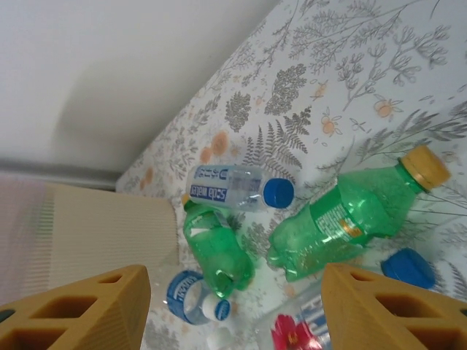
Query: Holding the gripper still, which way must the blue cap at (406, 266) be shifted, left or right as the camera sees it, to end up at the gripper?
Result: left
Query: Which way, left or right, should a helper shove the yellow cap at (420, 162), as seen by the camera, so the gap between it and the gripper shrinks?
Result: left
